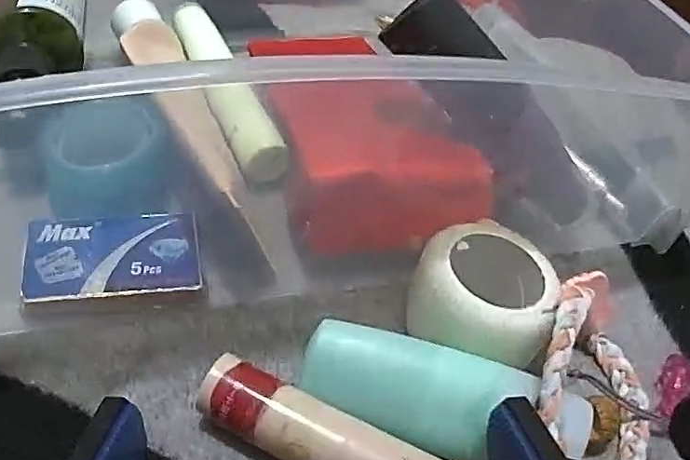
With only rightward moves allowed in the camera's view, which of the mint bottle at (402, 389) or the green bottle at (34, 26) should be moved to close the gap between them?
the green bottle
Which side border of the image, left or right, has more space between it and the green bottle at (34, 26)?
right
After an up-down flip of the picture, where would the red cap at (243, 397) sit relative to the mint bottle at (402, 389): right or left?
left
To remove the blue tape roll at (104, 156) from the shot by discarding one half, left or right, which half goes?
left
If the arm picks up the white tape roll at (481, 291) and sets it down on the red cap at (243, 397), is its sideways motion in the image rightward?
no
